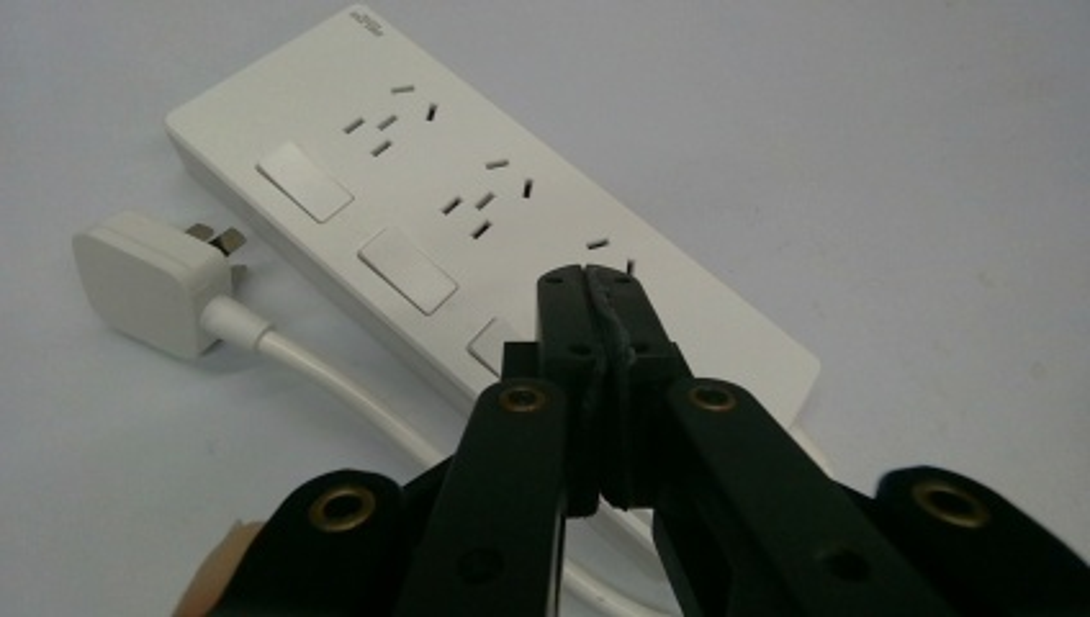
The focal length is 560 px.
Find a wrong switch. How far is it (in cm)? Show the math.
Position in the image: (407, 271)
Edges: (375, 237), (440, 303)
Apparent span = sqrt((440 - 375)**2 + (303 - 237)**2) = 93 px
Physical span ~ 2.9 cm
Distance from the camera = focal length * physical span / apparent span = 560 * 2.9 / 93 = 17.5 cm
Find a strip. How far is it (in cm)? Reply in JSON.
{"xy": [425, 194], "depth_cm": 18.0}
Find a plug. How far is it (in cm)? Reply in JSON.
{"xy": [147, 276], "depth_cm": 14.6}
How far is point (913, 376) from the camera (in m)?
0.217
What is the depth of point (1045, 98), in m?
0.307
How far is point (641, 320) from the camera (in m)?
0.094
